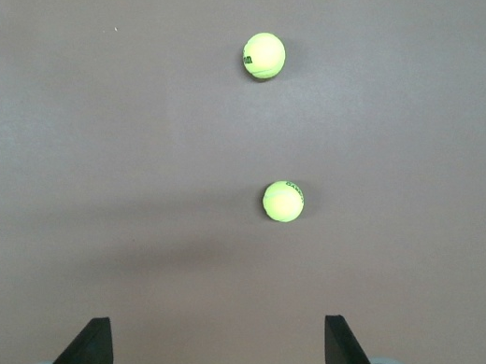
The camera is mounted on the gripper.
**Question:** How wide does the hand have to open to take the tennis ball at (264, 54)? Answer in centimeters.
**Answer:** 6.4cm.

